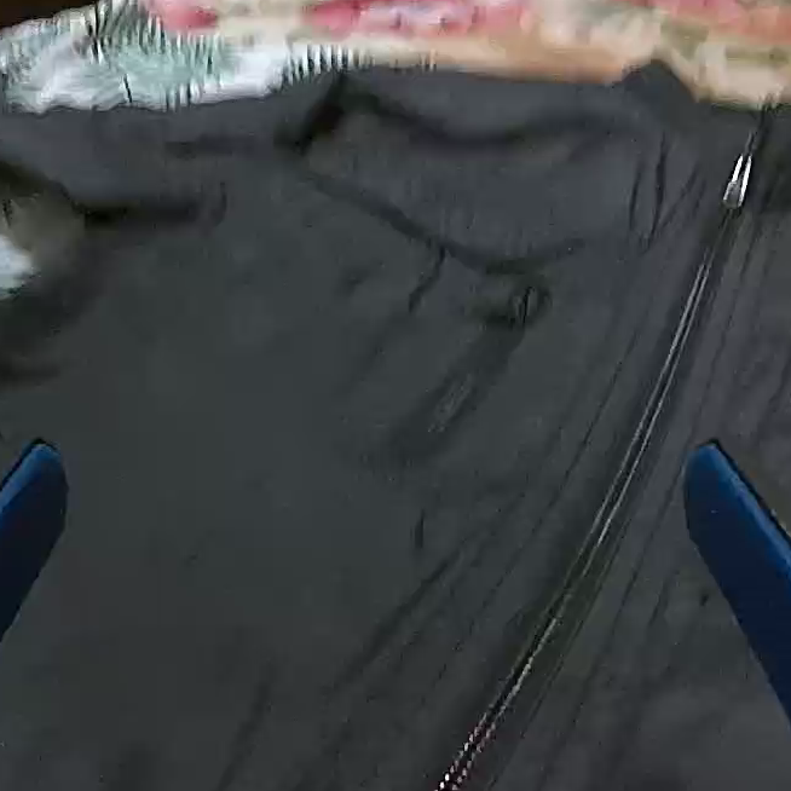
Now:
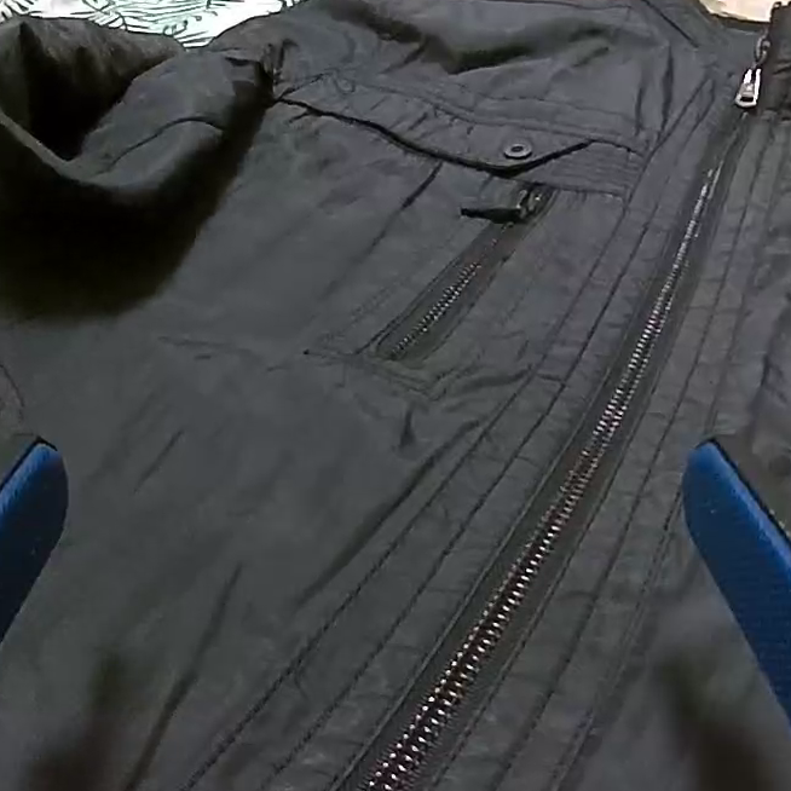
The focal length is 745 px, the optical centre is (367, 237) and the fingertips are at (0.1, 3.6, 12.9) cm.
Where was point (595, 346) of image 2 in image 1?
[589, 452]
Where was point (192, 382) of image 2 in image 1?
[219, 480]
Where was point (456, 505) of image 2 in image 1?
[465, 606]
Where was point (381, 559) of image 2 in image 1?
[401, 654]
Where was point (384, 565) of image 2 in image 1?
[404, 659]
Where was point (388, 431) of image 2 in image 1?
[403, 535]
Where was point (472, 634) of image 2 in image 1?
[480, 722]
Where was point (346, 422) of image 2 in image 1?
[364, 525]
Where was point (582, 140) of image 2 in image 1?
[578, 240]
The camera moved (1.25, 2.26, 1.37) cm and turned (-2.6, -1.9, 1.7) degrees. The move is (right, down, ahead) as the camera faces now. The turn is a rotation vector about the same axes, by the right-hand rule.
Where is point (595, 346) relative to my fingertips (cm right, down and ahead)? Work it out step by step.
In image 1: (589, 452)
Lens distortion: too large to triangulate
Depth ~ 19.7 cm
Right of the camera ~ 6.3 cm
Down from the camera ~ 3.0 cm
Offset = (right, down, depth) - fingertips = (6.3, 3.0, 19.7) - (0.1, 3.6, 12.9) = (6.2, -0.6, 6.8) cm
Between the fingers? no
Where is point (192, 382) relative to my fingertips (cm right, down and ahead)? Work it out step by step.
In image 1: (219, 480)
Lens distortion: too large to triangulate
Depth ~ 18.8 cm
Right of the camera ~ -4.6 cm
Down from the camera ~ 3.8 cm
Offset = (right, down, depth) - fingertips = (-4.6, 3.8, 18.8) - (0.1, 3.6, 12.9) = (-4.7, 0.2, 5.9) cm
Between the fingers? no
